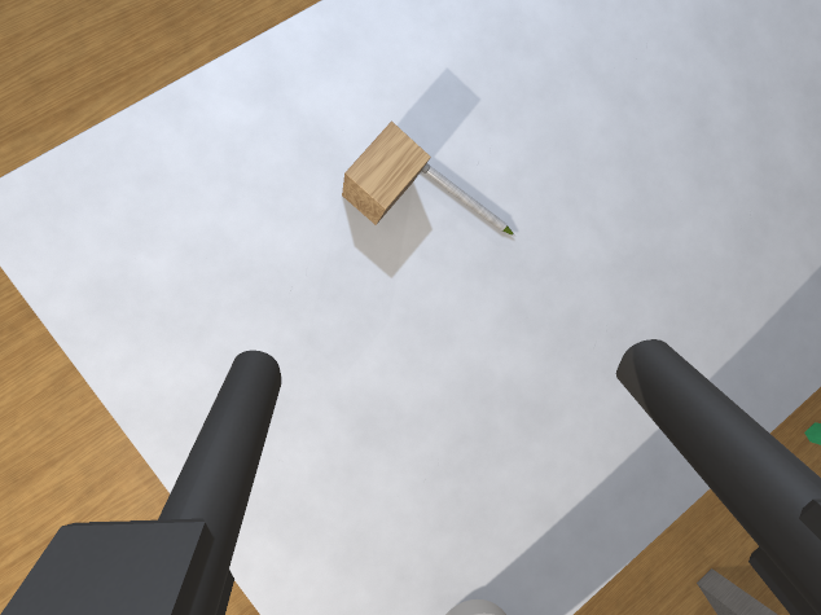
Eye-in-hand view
**does the gripper need to shift left to line up with the pen at (466, 198)
(a) No
(b) Yes**
(a)

**fingers to the block at (383, 172) how far
(a) 24.1 centimetres
(b) 11.6 centimetres
(c) 5.6 centimetres**
(a)

**Which way is pixel (547, 449) from the gripper, left or right?
(a) left
(b) right**
(b)

**how far forward along the approach axis is the pen at (466, 198) relative to the finger tips
(a) 29.6 centimetres
(b) 7.5 centimetres
(c) 18.7 centimetres
(d) 11.9 centimetres**
(a)

**What's the end-effector-frame vertical offset between the gripper's line and pixel (547, 449)?
(a) 28.2 centimetres down
(b) 28.2 centimetres up**
(a)

**Would pixel (547, 449) remain out ahead of the end effector after it moves 40 centimetres forward?
(a) No
(b) Yes**
(a)

**What's the along-axis gap between the gripper tips and pixel (317, 104)?
(a) 34.2 centimetres
(b) 71.8 centimetres**
(a)

